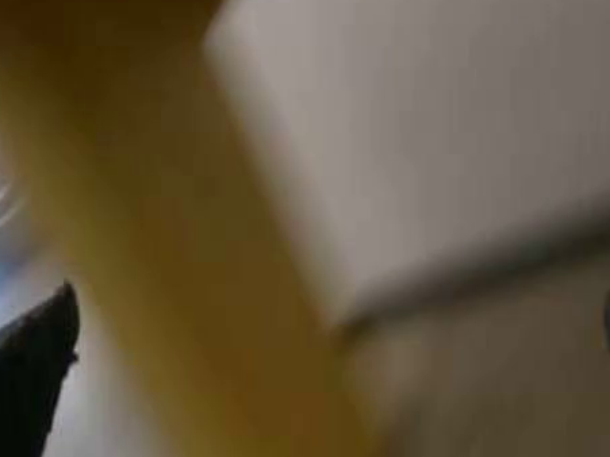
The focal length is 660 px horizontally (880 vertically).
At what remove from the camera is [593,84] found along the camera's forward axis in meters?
0.96

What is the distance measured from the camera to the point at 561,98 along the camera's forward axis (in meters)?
0.99

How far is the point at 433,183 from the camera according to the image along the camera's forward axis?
3.627 feet

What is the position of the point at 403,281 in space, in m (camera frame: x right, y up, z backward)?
(0.177, -0.073, -1.192)

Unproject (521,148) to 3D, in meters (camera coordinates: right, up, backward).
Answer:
(0.332, 0.091, -1.032)

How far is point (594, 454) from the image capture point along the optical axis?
2.715 ft

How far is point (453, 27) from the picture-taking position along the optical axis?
3.326 ft

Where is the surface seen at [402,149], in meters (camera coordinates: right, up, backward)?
(0.160, 0.097, -1.109)

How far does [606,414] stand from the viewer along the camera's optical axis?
2.863ft

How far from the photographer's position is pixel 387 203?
115.0 cm

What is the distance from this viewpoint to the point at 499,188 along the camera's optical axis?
3.498 ft

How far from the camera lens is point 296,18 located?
110.8cm
